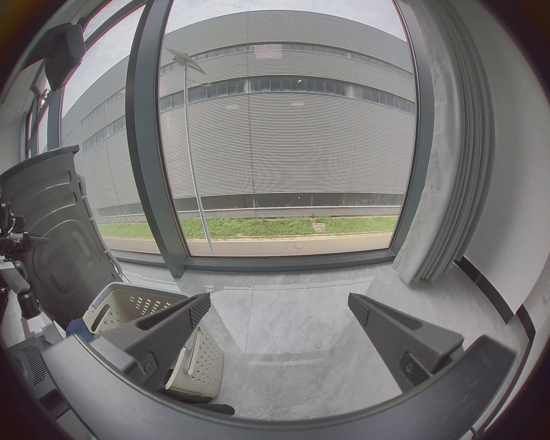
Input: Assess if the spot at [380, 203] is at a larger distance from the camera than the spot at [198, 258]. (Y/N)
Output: N
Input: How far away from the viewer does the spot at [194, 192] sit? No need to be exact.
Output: About 29 in.
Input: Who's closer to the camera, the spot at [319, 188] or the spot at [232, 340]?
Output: The spot at [232, 340], it seems.
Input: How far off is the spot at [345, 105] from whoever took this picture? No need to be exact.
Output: The spot at [345, 105] sits about 22 in away.
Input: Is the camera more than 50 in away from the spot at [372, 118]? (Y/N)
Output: N
